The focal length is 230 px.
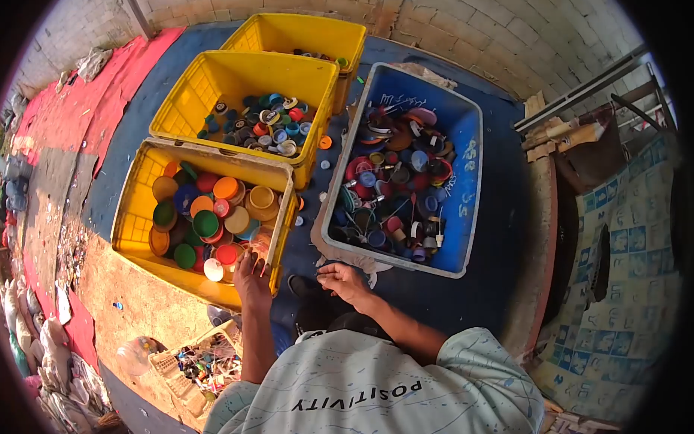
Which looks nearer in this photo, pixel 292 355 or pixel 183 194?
pixel 292 355

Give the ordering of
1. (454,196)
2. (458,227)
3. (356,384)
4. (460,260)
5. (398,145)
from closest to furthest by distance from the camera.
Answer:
1. (356,384)
2. (460,260)
3. (458,227)
4. (454,196)
5. (398,145)

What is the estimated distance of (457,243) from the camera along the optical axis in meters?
0.65

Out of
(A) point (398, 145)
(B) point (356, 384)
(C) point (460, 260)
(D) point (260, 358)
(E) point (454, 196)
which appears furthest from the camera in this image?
(A) point (398, 145)

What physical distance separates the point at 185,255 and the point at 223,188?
29.9cm

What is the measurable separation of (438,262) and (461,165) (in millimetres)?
361

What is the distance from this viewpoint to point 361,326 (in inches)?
18.14

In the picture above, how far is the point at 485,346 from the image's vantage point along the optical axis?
281mm

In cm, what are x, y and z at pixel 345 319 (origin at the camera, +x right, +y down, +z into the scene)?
(-0.3, 22.9, 48.0)

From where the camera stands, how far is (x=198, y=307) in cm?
123.8

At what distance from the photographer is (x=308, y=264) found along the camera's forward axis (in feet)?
4.32

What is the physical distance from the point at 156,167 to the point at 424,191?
3.459 ft

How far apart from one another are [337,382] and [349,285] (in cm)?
20.8

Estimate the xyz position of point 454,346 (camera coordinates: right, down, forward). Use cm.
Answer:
(18.6, 22.0, 31.5)

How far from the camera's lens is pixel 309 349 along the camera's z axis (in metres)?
0.36

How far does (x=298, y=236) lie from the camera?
1371 millimetres

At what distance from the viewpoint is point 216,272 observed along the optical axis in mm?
710

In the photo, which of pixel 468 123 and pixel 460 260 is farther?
pixel 468 123

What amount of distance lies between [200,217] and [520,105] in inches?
130.93

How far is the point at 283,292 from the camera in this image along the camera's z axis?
1274 millimetres

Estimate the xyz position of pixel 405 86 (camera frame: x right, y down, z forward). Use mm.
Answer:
(224, -485, 738)

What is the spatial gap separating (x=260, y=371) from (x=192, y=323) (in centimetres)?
128.8

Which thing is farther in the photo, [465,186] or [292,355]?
[465,186]
